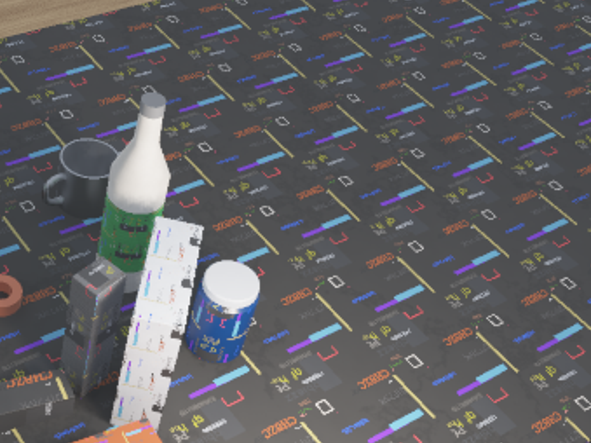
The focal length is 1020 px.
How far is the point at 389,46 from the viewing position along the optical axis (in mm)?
1993

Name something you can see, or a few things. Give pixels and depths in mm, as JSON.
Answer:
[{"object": "box", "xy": [157, 321], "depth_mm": 1089}]

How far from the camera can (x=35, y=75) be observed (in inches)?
66.15

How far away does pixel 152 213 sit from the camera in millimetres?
1292

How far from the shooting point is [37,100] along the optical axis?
1.635 meters

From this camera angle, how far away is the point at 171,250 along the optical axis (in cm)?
117.3

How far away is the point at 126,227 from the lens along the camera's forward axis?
129.6cm

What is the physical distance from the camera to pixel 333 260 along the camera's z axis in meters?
1.529

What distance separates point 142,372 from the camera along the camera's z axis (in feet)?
3.764
